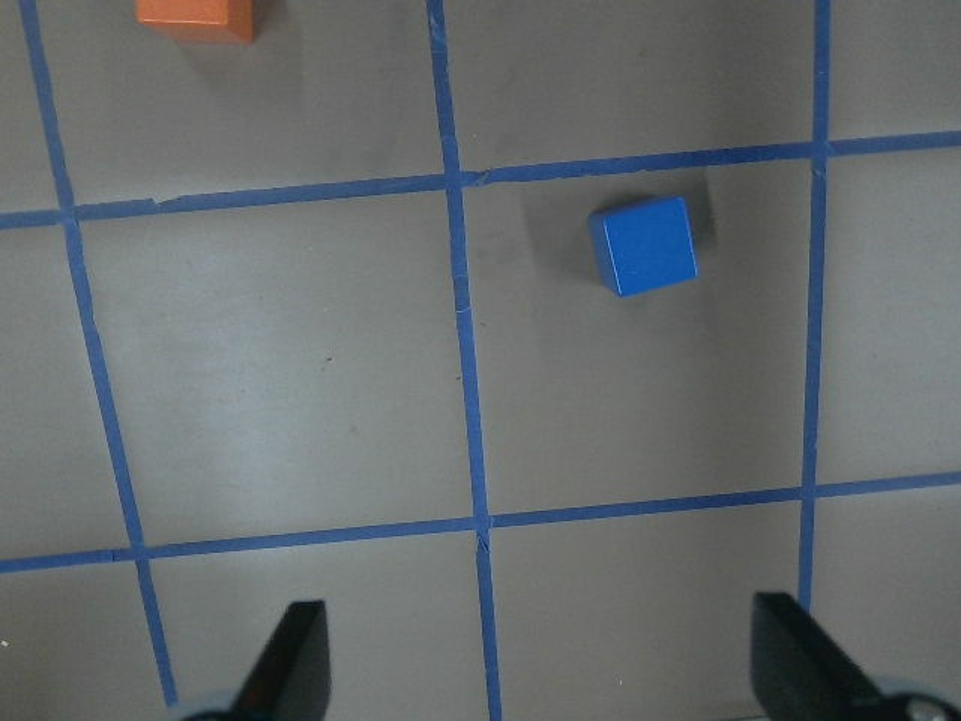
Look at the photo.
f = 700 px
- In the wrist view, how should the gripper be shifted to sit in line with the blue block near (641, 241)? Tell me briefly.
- 80mm right and 99mm up, roughly.
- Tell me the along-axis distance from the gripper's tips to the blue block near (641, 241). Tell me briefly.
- About 260mm along the axis.
